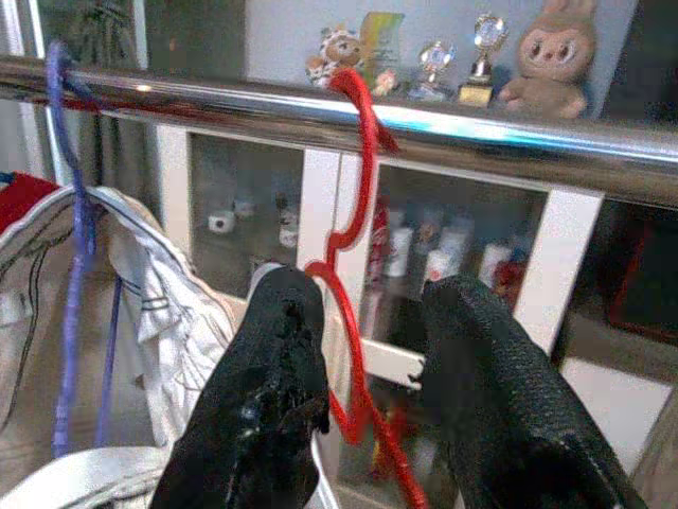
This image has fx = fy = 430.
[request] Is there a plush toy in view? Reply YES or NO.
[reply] YES
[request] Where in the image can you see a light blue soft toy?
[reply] No light blue soft toy in view, so I can't say.
